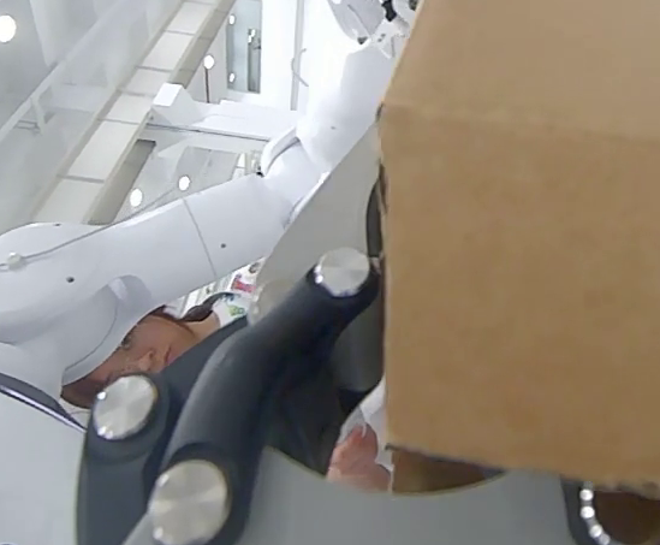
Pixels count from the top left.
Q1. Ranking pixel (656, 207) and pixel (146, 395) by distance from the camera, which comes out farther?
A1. pixel (146, 395)

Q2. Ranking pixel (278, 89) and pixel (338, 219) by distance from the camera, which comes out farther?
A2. pixel (278, 89)

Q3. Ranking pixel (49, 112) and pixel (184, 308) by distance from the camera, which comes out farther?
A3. pixel (49, 112)

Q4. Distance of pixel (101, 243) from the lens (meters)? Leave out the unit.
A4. 0.575

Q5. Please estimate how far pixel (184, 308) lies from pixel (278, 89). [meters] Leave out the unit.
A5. 5.360

